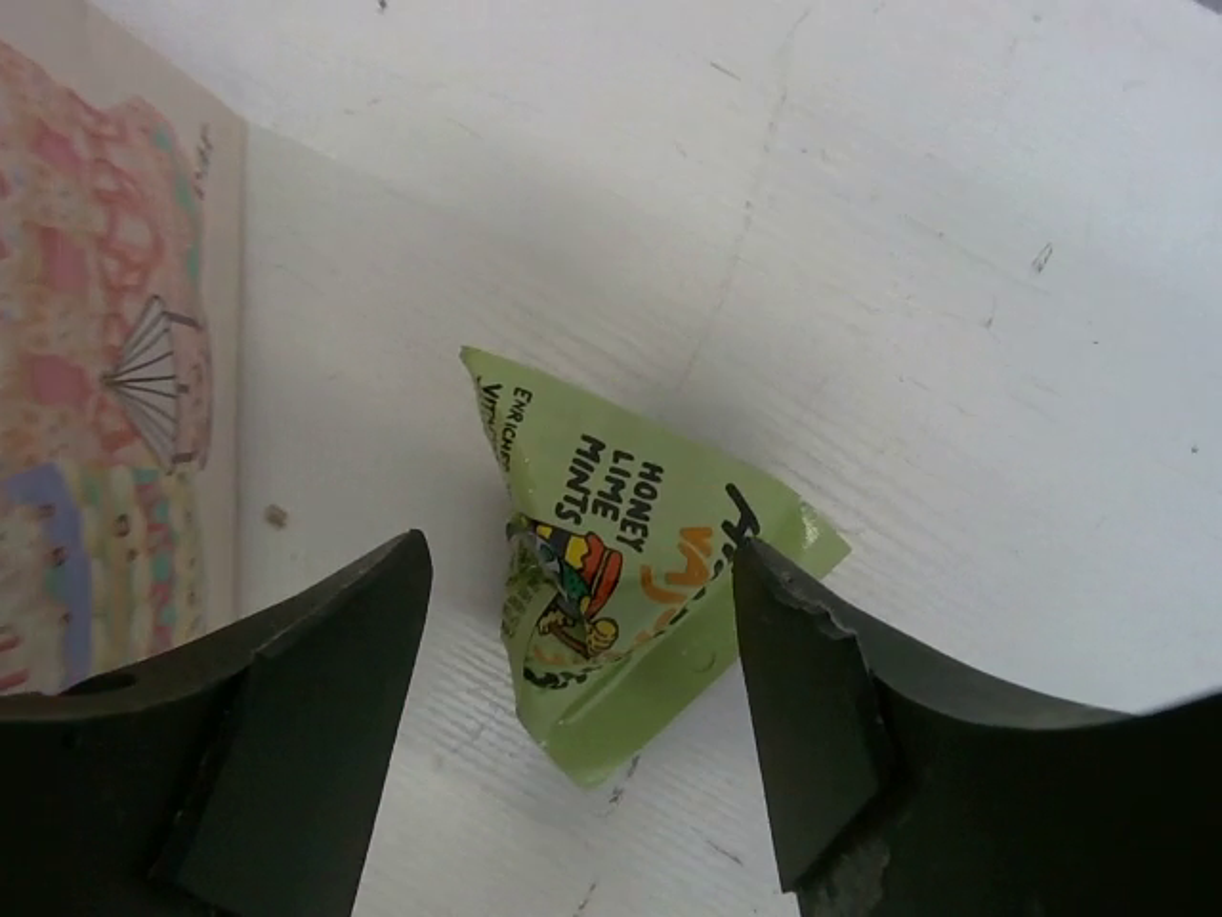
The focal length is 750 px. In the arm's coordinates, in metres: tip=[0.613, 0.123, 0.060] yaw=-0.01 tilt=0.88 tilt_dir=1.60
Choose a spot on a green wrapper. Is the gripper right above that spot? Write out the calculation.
Green wrapper: pixel (631, 524)
Spot straight below the gripper: (580, 552)
Error right in the picture ≈ 0.010 m
Error up in the picture ≈ 0.005 m
Picture right, in the arm's axes = (cos(yaw), sin(yaw)) = (cos(-0.01), sin(-0.01)) = (1.000, -0.010)
Picture up, in the arm's axes = (-sin(yaw), cos(yaw)) = (0.010, 1.000)
Move = error right × picture right + error up × picture up = 0.010 × (1.000, -0.010) + 0.005 × (0.010, 1.000) = (0.010, 0.005) m
Target = tip + move = (0.613, 0.123) + (0.010, 0.005) = (0.623, 0.128) m
Length of the move = √(0.010² + 0.005²) = 0.011 m
Lined up (within 0.02 m)? 0.011 < 0.02, so yes
